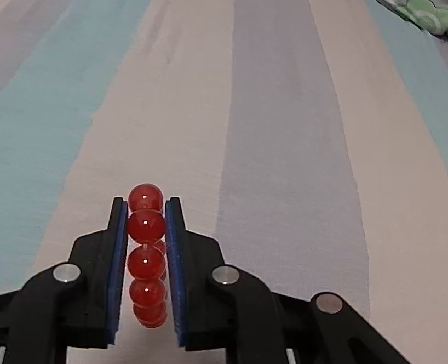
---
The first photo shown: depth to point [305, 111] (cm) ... 40.0
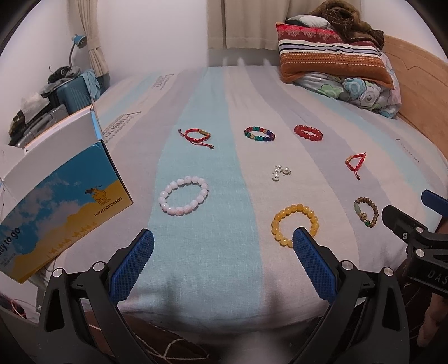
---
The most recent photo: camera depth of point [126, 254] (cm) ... 7.4
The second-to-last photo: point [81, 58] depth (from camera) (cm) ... 40.8
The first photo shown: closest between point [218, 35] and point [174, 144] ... point [174, 144]
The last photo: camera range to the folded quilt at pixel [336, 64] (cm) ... 57.0
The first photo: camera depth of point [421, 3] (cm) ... 56.0
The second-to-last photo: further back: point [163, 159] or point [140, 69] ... point [140, 69]
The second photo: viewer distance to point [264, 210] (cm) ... 23.2
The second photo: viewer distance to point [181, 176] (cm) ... 28.4
